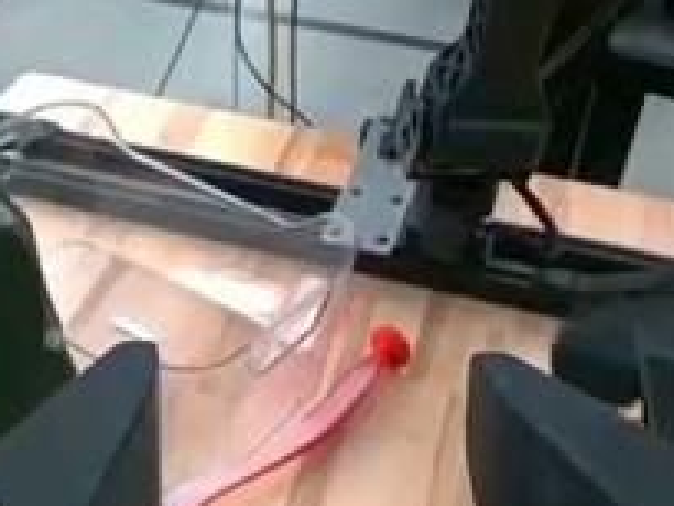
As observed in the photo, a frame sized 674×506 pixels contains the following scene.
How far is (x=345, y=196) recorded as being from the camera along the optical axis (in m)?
0.779

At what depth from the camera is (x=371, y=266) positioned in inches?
29.99

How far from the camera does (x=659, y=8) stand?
1025mm

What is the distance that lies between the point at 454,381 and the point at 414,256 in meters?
0.108

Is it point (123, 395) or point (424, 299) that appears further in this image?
point (424, 299)

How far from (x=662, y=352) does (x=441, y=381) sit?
0.411m

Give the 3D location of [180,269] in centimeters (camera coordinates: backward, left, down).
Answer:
(-74.1, 11.1, 1.1)

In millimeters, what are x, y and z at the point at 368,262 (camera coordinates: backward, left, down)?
(-762, -20, 6)

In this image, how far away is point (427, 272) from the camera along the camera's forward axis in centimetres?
75.5

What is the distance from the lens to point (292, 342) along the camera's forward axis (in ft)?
2.271

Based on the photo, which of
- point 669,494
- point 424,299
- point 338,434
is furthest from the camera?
point 424,299

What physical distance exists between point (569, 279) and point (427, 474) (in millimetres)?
204

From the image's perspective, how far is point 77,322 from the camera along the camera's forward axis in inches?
27.02

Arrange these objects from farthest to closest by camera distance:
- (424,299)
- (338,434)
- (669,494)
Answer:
1. (424,299)
2. (338,434)
3. (669,494)

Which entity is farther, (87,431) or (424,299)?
(424,299)

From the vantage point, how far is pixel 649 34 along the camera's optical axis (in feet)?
3.253

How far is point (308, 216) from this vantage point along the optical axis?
80.1cm

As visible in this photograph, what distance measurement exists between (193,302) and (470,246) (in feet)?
0.649

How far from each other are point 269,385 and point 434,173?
17.2cm

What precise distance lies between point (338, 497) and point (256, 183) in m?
0.299

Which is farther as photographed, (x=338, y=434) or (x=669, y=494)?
(x=338, y=434)

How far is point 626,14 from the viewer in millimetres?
1013

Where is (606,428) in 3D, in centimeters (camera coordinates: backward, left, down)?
(-8.9, -2.1, 1.4)
